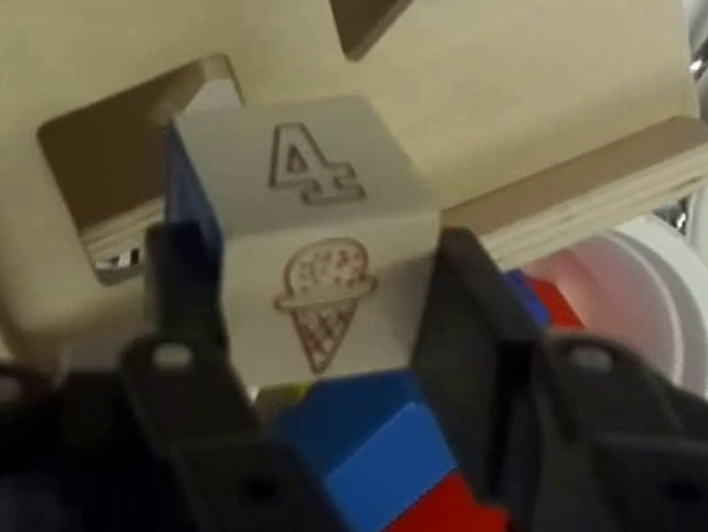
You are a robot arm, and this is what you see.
- camera distance pixel x=669, y=328 minus pixel x=618, y=516 (millimeters): 276
- pixel x=511, y=70/pixel x=342, y=210 farther from lens: pixel x=511, y=70
- deeper of pixel x=663, y=57 and pixel x=562, y=485: pixel x=663, y=57
- Euclidean distance pixel x=669, y=328 to pixel x=511, y=70 (millimeters): 175
- pixel x=663, y=57 to pixel x=342, y=210 dist (millimeters): 98
- pixel x=217, y=321 depth estimate (millimeters): 140
- distance between pixel x=562, y=485 and pixel x=618, y=516 (millimeters): 16
